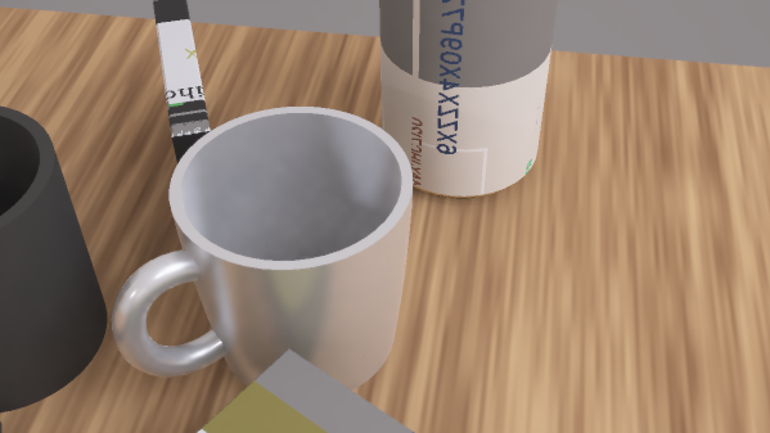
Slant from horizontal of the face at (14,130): 89°
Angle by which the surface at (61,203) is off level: 90°
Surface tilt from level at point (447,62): 90°
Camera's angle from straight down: 46°
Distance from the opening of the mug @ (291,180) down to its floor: 63 mm
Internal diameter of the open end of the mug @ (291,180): 67 mm
